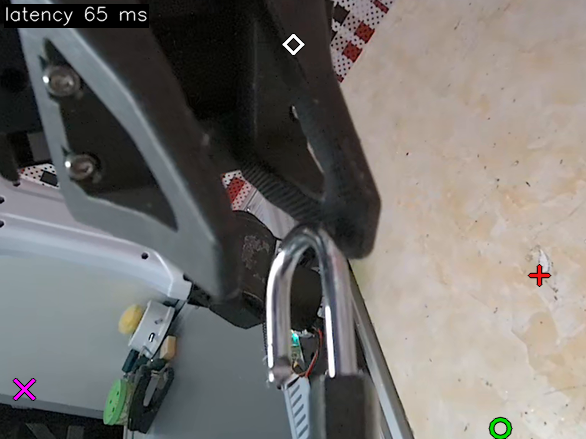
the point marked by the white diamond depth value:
114 mm
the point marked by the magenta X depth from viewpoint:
1006 mm
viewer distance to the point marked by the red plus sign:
337 mm
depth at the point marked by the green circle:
327 mm
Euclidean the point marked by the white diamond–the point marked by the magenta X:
1070 mm
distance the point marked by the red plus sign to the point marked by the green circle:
98 mm
